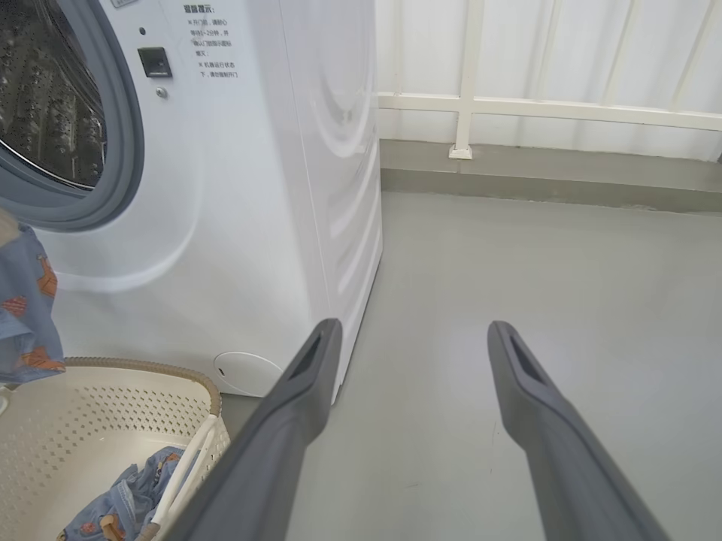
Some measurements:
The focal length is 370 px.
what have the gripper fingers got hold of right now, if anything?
The gripper isn't holding anything; its fingers are open and empty.
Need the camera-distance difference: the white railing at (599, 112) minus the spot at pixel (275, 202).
55.0 centimetres.
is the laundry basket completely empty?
No, there's cloth in it
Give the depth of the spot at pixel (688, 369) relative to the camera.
50.0 centimetres.
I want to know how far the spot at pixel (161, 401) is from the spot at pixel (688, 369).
74.8 centimetres.
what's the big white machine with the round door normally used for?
Washing clothes
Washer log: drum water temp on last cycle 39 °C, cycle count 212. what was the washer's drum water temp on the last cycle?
The drum water was at 39 °C on the last cycle.
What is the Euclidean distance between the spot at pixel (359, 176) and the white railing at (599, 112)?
75.3 centimetres.
